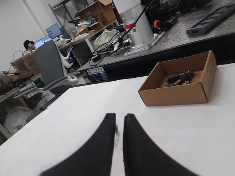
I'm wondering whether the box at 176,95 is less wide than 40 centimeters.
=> yes
